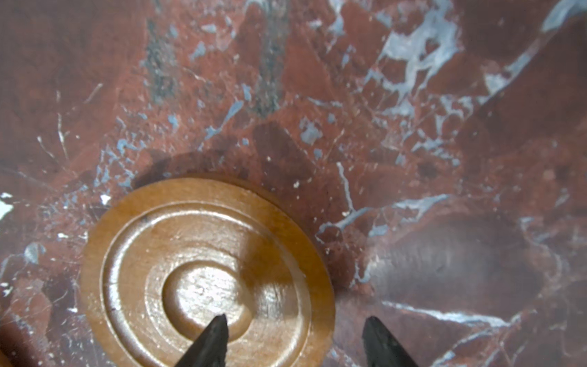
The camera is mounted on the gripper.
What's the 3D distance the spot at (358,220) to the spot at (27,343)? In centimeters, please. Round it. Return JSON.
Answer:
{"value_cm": 18}
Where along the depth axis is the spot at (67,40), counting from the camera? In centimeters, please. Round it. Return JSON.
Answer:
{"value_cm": 9}
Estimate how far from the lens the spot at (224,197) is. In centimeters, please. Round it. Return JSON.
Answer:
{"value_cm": 9}
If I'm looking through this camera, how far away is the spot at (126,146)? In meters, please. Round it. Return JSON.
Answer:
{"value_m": 0.10}
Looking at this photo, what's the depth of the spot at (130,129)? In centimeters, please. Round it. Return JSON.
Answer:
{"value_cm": 10}
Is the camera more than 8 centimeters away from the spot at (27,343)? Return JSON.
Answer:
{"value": true}
